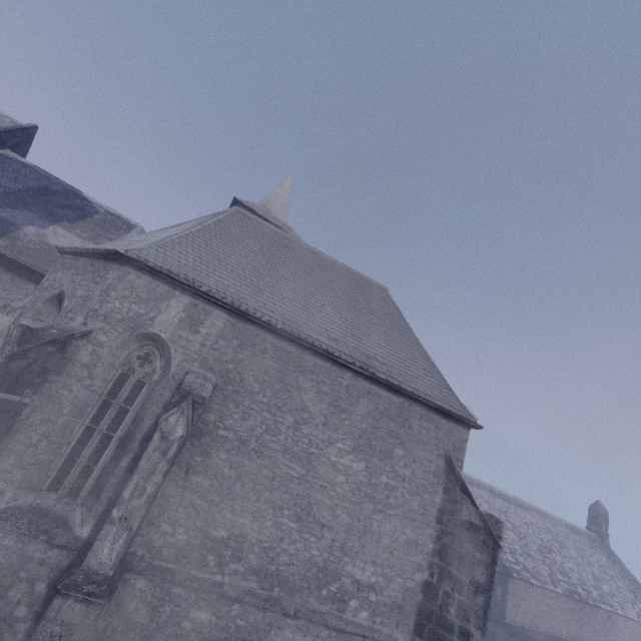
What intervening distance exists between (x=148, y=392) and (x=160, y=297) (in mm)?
2144

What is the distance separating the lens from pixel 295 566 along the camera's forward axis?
6848 mm

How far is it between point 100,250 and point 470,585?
11427 mm

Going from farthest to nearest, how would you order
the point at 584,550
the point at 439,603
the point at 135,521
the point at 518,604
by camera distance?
the point at 584,550
the point at 518,604
the point at 439,603
the point at 135,521

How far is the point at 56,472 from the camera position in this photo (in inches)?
249

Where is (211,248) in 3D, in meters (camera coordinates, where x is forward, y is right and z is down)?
(9.38, -3.18, -2.10)

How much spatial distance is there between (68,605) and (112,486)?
1.88 metres

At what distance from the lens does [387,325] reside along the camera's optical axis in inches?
434

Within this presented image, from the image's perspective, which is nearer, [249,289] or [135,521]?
[135,521]

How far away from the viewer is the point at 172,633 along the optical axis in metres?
5.84

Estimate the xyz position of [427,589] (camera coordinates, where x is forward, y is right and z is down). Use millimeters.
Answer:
(7461, 2483, 6260)

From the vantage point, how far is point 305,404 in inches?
308

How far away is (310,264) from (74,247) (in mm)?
6821

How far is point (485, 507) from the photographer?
2909 cm

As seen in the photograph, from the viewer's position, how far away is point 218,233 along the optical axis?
402 inches

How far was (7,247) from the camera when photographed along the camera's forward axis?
1016cm

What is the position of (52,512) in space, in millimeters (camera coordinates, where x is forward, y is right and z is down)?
(5984, -5003, 3581)

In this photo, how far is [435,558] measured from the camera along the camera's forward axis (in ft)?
25.2

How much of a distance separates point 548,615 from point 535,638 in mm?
4307

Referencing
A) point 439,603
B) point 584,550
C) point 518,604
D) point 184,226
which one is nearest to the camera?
point 439,603

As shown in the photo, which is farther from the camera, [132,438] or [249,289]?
[249,289]

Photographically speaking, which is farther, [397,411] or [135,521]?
[397,411]

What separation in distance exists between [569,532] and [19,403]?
4945 centimetres
